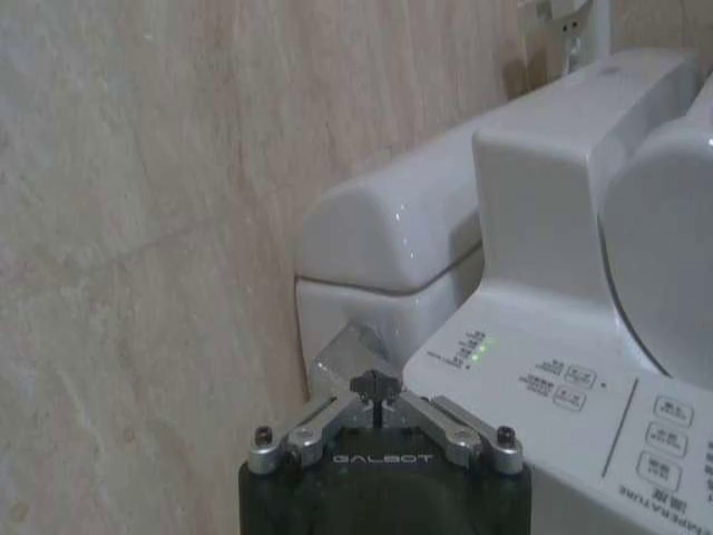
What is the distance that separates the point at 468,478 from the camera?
0.107 metres

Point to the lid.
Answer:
(670, 246)

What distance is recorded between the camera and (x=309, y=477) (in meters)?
0.108

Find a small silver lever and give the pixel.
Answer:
(340, 351)

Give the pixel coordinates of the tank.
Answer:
[390, 239]

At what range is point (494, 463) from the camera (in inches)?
4.39
